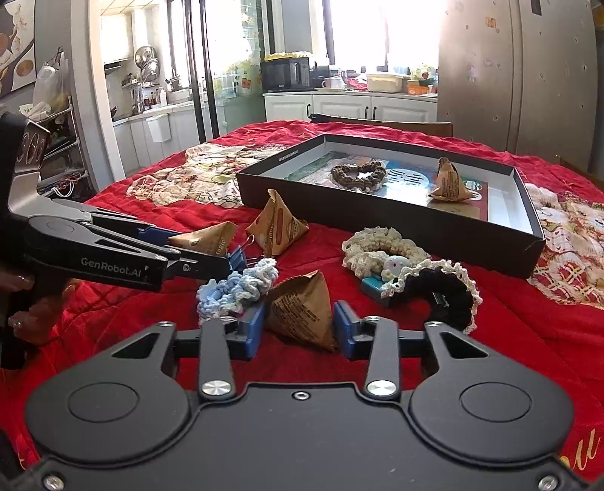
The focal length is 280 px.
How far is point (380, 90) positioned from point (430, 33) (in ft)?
2.20

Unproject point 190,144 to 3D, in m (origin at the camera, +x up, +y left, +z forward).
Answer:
(0.887, 1.052, 2.438)

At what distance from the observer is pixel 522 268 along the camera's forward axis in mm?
178

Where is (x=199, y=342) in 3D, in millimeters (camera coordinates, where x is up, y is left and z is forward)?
(-31, 30, 76)

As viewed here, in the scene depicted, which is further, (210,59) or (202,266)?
(210,59)

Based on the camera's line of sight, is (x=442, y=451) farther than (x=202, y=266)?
No

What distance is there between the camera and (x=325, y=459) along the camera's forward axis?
36 millimetres

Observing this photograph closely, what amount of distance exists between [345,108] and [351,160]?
1574 mm

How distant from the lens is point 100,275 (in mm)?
120

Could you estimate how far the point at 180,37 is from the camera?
2695mm

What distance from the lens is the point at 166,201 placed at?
36.3 centimetres

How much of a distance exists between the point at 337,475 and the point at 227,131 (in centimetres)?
219.5

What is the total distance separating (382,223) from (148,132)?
337.4cm

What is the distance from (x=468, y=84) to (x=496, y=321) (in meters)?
1.36

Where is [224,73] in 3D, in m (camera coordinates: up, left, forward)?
(1.256, 0.581, 1.832)

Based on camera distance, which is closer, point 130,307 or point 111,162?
point 130,307

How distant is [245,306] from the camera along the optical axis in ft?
0.43

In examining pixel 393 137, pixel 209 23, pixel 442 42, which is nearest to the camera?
pixel 393 137

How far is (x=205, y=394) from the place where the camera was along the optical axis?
52 mm

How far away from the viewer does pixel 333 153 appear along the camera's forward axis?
17.68 inches

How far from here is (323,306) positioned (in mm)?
136

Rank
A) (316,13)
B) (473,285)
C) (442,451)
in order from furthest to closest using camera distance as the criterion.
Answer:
(316,13), (473,285), (442,451)

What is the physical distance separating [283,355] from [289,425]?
0.11 meters
